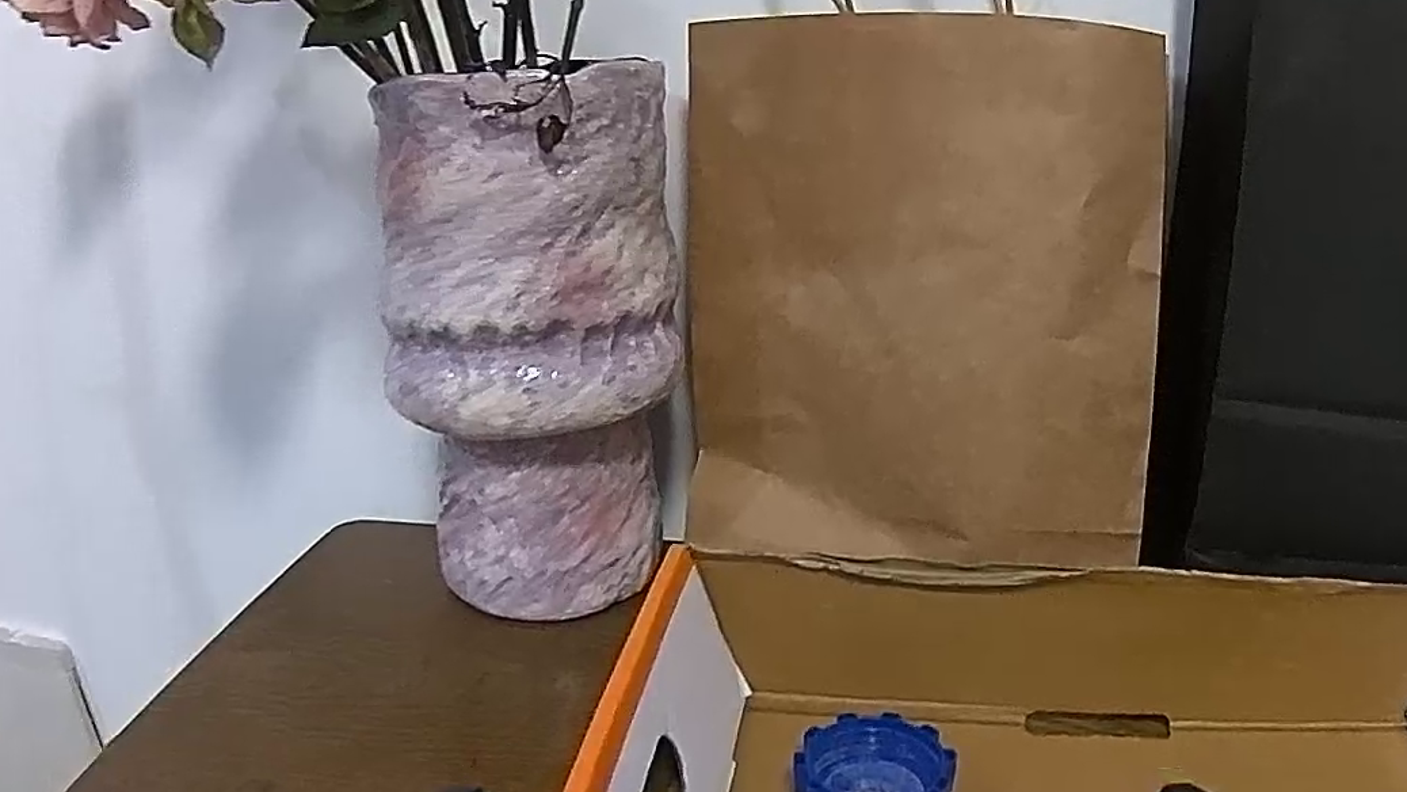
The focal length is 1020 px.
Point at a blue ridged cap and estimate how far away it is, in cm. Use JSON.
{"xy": [873, 776], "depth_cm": 33.0}
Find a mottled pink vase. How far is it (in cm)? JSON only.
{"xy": [532, 346], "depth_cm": 38.2}
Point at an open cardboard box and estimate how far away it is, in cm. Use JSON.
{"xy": [1116, 621], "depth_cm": 37.1}
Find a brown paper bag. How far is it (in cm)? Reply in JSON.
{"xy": [925, 290], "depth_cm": 41.0}
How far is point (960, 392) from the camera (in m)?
0.419
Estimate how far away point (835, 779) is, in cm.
32.8
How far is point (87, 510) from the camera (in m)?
0.600
